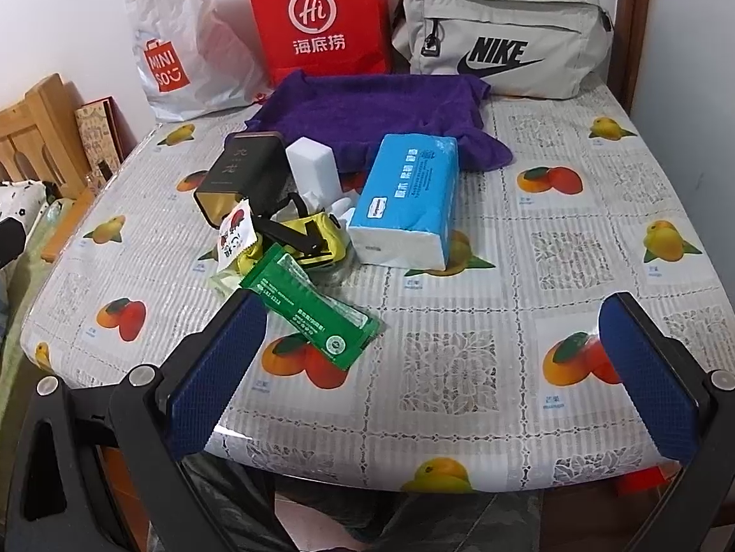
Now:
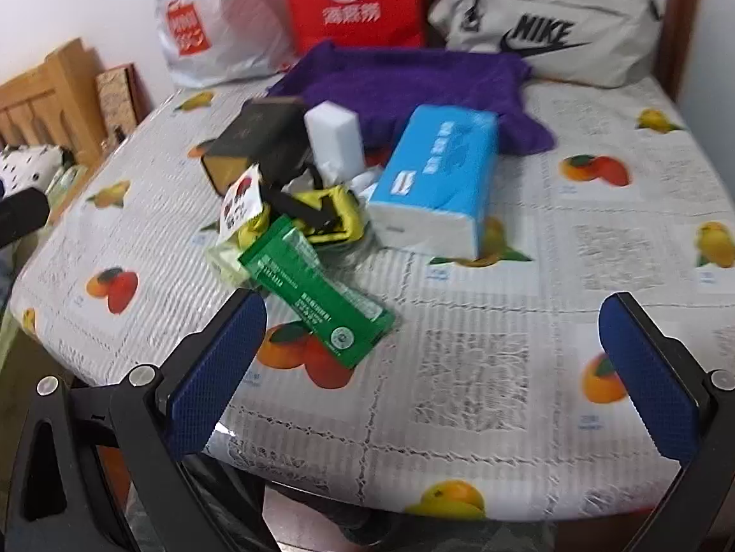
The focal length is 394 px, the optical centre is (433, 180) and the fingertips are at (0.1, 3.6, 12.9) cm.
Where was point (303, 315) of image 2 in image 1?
[300, 328]
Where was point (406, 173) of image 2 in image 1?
[379, 198]
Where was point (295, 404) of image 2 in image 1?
[301, 405]
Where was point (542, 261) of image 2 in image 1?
[503, 266]
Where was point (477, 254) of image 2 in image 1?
[446, 264]
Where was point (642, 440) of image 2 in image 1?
[602, 417]
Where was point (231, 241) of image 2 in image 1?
[230, 268]
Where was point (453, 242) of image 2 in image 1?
[424, 255]
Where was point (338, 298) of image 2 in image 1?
[330, 311]
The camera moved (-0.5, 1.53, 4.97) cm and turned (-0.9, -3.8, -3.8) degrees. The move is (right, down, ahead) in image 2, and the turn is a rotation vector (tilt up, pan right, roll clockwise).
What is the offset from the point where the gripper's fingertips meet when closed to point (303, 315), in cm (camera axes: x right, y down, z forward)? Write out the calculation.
In image 1: (300, 328)
Lens distortion: too large to triangulate
Estimated depth: about 27.2 cm
Right of the camera: about -9.8 cm
Down from the camera: about 10.2 cm
Offset = (right, down, depth) - fingertips = (-9.8, 10.2, 27.2) - (0.1, 3.6, 12.9) = (-9.9, 6.6, 14.3) cm
Between the fingers? no
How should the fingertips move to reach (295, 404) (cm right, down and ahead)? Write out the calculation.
In image 1: (301, 405)
Lens distortion: too large to triangulate
Estimated depth: about 23.2 cm
Right of the camera: about -9.7 cm
Down from the camera: about 15.8 cm
Offset = (right, down, depth) - fingertips = (-9.7, 15.8, 23.2) - (0.1, 3.6, 12.9) = (-9.8, 12.2, 10.3) cm
Between the fingers? no
